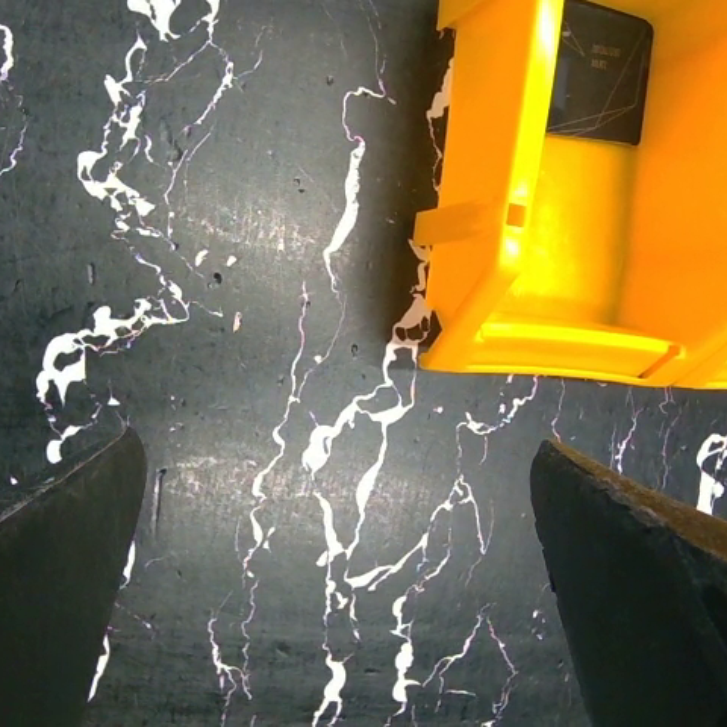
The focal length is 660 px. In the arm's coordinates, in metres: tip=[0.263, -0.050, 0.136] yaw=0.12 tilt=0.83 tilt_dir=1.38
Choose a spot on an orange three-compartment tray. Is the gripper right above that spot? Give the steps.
Orange three-compartment tray: at (621, 227)
Spot straight below the gripper: (241, 384)
Error right in the image ≈ 0.179 m
Error up in the image ≈ 0.068 m
Image right, in the arm's axes = (cos(yaw), sin(yaw)) = (cos(0.12), sin(0.12)) = (0.993, 0.120)
Image up, in the arm's axes = (-sin(yaw), cos(yaw)) = (-0.120, 0.993)
Move = error right × image right + error up × image up = 0.179 × (0.993, 0.120) + 0.068 × (-0.120, 0.993) = (0.170, 0.089) m
Goal = tip + move = (0.263, -0.050) + (0.170, 0.089) = (0.433, 0.039) m
Length of the move = √(0.170² + 0.089²) = 0.192 m
Lined up (within 0.02 m)? 0.192 ≥ 0.02, so no
